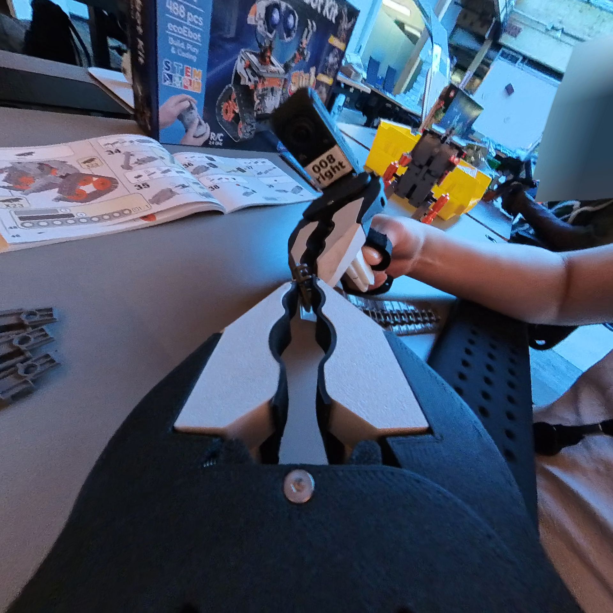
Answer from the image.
Comparing how far pixel (x=1, y=422) and pixel (x=84, y=180) are from the camera, the farther is pixel (x=84, y=180).
Between pixel (x=217, y=358) and pixel (x=513, y=75), the greater distance from the camera belongs to pixel (x=513, y=75).
Pixel (x=409, y=147) lies at roughly 612 mm from the camera.
Of pixel (x=264, y=318) and pixel (x=10, y=30), the one in front from the camera's view is pixel (x=264, y=318).
Measured point to point, pixel (x=264, y=318) and pixel (x=84, y=180) are 261 mm apart.
The distance separating pixel (x=1, y=422) and pixel (x=217, y=358) is roughly 124 mm.
Going straight from pixel (x=409, y=147) to pixel (x=10, y=30) covers 3627 mm.
